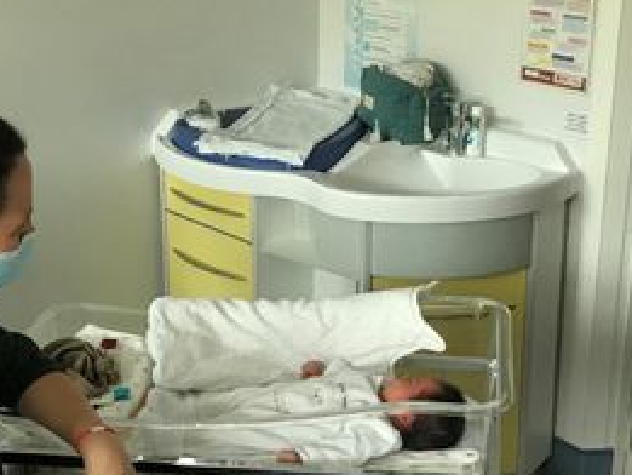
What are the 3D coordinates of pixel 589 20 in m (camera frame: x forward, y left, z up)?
(2.55, -0.61, 0.48)

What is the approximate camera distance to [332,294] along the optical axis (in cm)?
276

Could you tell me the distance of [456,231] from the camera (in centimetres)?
254

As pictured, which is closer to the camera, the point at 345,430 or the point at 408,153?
the point at 345,430

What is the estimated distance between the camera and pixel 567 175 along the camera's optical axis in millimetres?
2621

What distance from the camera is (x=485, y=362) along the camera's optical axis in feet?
5.79

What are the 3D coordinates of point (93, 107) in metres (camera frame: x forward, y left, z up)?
(2.83, 0.54, 0.31)

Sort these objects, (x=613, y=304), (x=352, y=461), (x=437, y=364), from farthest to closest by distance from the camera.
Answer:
(x=613, y=304) > (x=437, y=364) > (x=352, y=461)

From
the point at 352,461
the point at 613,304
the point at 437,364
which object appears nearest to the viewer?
the point at 352,461

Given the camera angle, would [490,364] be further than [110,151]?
No

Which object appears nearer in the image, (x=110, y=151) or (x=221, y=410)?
(x=221, y=410)

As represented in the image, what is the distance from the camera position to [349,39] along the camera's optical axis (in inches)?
123

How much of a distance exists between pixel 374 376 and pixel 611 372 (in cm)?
126

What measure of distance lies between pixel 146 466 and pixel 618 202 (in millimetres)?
1465

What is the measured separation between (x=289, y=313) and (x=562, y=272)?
1115mm

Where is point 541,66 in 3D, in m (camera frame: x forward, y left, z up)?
(2.68, -0.52, 0.40)

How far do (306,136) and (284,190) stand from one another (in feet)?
0.80

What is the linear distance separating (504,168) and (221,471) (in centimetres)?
144

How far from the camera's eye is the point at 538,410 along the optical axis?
2.83 meters

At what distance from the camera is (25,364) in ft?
5.42

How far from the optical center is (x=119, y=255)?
9.85 ft

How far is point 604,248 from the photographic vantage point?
265cm

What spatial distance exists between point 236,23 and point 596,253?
111 centimetres
